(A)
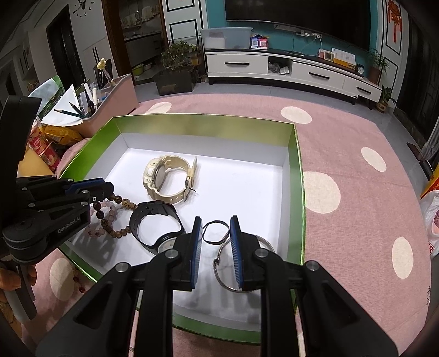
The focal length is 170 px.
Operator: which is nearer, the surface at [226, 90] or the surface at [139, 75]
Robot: the surface at [226, 90]
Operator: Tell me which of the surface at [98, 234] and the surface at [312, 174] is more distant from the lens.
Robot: the surface at [312, 174]
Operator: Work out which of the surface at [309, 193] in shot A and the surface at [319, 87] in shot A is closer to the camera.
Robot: the surface at [309, 193] in shot A
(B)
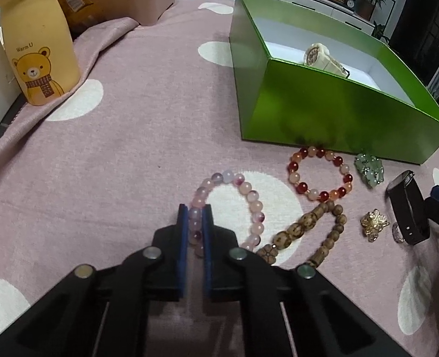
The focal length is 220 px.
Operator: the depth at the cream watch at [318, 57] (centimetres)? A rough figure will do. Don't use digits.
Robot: twenty-two centimetres
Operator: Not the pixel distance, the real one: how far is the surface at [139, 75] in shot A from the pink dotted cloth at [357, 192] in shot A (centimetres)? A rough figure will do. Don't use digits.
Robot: three hundred thirty-five centimetres
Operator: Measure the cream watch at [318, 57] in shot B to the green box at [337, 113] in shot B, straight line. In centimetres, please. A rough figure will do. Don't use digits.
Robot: thirteen centimetres
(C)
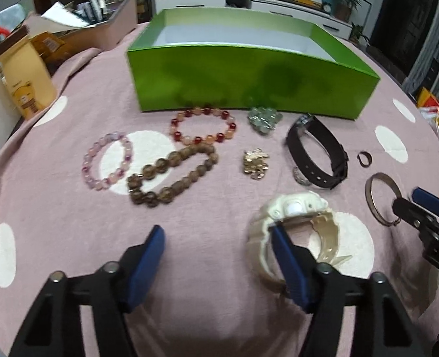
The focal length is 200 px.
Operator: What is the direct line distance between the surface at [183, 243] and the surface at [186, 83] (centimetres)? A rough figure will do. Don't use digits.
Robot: fourteen centimetres
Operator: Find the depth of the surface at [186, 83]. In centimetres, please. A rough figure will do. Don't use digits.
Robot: seventeen centimetres
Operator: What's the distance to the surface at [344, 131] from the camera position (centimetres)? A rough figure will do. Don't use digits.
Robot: twenty-one centimetres
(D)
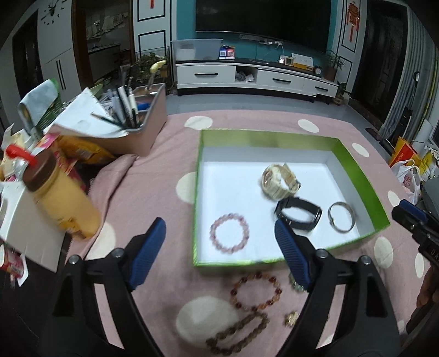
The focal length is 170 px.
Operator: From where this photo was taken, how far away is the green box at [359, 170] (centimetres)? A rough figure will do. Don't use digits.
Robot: twenty-two centimetres
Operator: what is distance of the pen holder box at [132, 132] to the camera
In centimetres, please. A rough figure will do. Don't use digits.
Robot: twenty-eight centimetres
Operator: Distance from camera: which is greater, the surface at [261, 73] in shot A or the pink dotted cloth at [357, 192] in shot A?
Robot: the surface at [261, 73] in shot A
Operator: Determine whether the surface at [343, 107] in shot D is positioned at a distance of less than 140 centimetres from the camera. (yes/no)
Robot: no
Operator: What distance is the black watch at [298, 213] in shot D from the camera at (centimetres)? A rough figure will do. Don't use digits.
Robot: twenty-four centimetres
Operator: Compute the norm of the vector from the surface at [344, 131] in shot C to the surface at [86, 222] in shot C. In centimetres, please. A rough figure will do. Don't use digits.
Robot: twenty-nine centimetres
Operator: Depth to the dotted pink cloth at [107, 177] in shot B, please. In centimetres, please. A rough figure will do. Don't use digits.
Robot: fourteen centimetres
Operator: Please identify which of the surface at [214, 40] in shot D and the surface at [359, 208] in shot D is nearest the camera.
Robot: the surface at [359, 208] in shot D
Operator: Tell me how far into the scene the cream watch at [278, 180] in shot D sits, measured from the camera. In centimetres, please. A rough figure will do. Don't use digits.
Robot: twenty-four centimetres
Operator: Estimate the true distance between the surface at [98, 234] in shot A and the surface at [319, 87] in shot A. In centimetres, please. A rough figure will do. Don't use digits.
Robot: one hundred ninety-nine centimetres
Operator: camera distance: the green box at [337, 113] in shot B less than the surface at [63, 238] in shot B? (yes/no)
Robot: no
